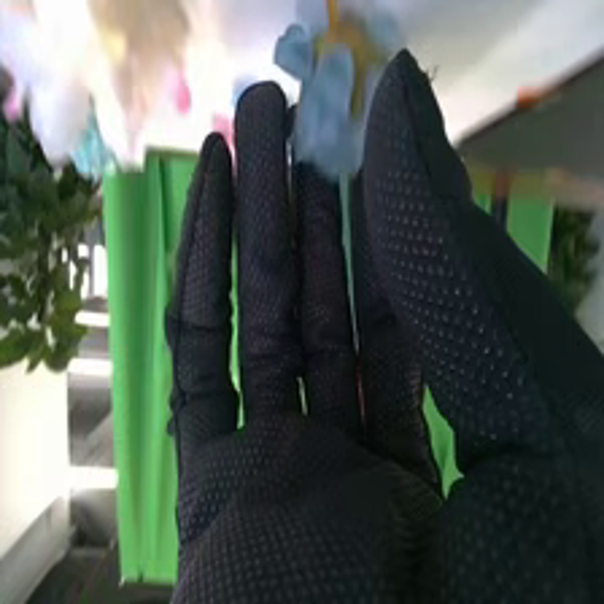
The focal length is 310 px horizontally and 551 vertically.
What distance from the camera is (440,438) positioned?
1.34 metres

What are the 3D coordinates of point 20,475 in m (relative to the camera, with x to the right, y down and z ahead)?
(-2.552, 0.888, 2.712)

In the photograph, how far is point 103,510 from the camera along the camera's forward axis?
11.349ft

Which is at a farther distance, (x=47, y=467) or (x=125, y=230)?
(x=47, y=467)

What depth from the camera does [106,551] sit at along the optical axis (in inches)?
129.86

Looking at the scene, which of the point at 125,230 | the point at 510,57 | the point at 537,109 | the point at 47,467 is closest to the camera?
the point at 510,57

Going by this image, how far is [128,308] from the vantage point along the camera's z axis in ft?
4.30

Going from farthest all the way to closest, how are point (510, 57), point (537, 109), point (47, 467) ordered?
point (47, 467), point (537, 109), point (510, 57)

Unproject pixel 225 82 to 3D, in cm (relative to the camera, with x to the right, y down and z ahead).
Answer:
(-4.6, -7.0, 17.4)

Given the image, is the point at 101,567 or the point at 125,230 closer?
the point at 125,230

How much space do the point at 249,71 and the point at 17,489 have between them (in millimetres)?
3706

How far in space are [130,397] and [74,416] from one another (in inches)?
113.18

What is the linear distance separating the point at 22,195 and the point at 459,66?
10.531 ft

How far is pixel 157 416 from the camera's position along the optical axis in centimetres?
134.9

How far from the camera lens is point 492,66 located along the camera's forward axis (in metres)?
0.12

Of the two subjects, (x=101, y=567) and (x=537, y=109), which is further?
(x=101, y=567)

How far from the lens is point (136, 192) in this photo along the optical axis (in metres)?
1.28

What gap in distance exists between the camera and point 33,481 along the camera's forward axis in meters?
2.87

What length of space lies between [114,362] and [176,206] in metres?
0.47

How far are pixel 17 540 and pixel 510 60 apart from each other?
384.4cm

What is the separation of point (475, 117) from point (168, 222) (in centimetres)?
132.9

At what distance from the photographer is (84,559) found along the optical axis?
315.9 centimetres

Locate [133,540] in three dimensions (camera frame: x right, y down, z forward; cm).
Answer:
(-80.5, 63.6, 141.8)
